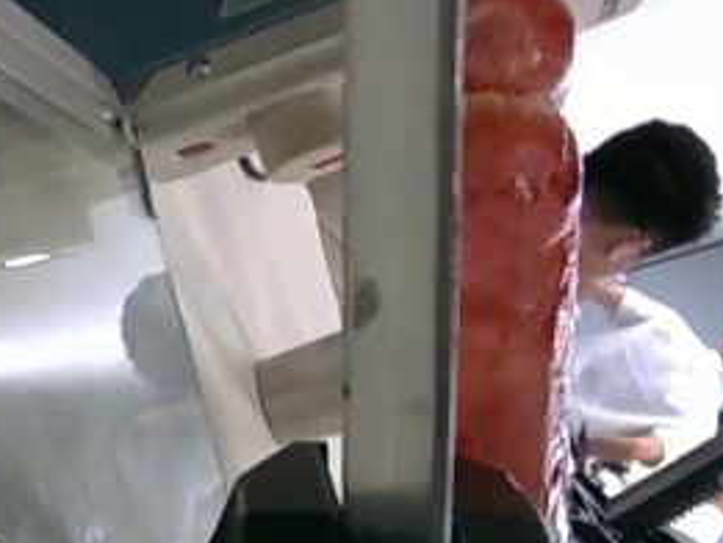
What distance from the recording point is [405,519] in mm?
68

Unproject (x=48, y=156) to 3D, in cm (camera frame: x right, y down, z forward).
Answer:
(-8.1, -3.0, 28.2)

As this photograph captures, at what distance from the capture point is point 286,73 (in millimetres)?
335

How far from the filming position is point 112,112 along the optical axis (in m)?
0.321

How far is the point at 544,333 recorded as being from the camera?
0.113 m

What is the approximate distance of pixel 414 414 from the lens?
68 millimetres

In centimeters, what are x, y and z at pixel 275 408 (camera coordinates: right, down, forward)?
(-3.8, 6.0, 47.2)

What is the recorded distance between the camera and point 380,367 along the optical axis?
68 mm

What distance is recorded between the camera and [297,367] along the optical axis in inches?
19.04

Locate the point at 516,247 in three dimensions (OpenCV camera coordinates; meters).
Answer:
(0.016, -0.002, 0.114)

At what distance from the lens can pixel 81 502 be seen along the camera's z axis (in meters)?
0.243

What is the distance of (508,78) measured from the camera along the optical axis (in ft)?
0.405
